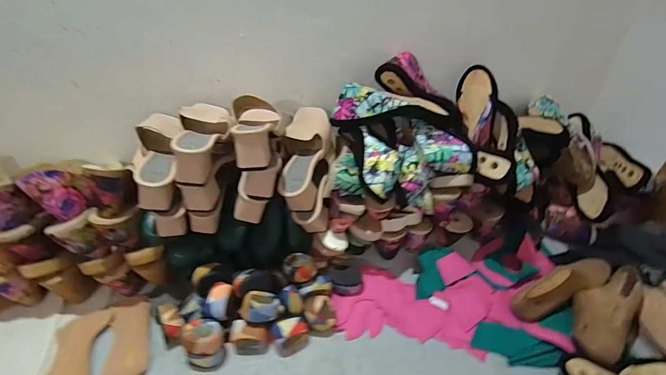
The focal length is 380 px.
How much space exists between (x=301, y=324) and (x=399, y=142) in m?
0.393

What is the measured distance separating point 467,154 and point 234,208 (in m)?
0.428

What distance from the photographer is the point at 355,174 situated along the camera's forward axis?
0.688 metres

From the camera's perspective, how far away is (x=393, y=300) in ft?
2.366

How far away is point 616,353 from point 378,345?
1.265ft

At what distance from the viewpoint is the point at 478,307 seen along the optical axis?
0.697 meters

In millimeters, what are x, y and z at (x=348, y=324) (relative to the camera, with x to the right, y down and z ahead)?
(29, 251, 686)

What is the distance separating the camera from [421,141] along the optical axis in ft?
2.324

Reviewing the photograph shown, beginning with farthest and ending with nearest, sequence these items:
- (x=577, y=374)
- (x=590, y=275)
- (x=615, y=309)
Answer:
1. (x=590, y=275)
2. (x=615, y=309)
3. (x=577, y=374)

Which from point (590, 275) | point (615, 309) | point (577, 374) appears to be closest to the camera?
point (577, 374)

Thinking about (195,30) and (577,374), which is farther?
(195,30)

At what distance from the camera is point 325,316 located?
0.659m

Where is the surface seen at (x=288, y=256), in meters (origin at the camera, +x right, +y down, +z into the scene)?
(-0.084, 0.134, 0.729)

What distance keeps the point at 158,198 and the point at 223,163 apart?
0.121 metres

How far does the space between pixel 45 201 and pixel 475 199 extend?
2.501 ft

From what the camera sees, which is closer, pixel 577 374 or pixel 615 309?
pixel 577 374

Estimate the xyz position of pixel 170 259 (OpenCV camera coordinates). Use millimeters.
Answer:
(-300, 133, 713)

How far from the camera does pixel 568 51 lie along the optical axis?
2.748ft

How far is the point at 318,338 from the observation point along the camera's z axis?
2.194 ft

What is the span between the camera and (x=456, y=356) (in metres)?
0.649

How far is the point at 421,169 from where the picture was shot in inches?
27.65

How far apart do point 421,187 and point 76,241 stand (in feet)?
1.962
